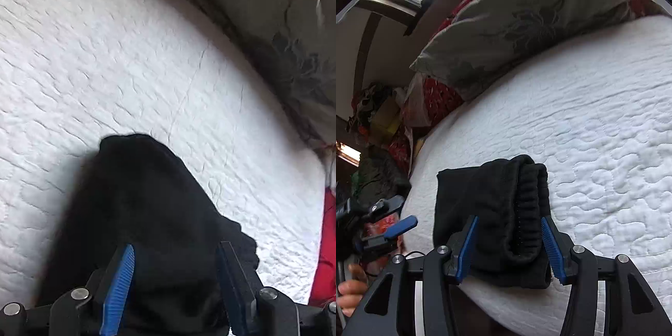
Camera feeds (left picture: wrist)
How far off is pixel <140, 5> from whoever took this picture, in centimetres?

26.8

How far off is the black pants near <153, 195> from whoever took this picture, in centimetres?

17.4

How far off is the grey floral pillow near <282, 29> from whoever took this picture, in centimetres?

34.5

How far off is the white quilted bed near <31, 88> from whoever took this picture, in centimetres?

16.8

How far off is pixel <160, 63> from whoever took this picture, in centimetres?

26.6

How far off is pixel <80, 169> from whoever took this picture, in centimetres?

18.7

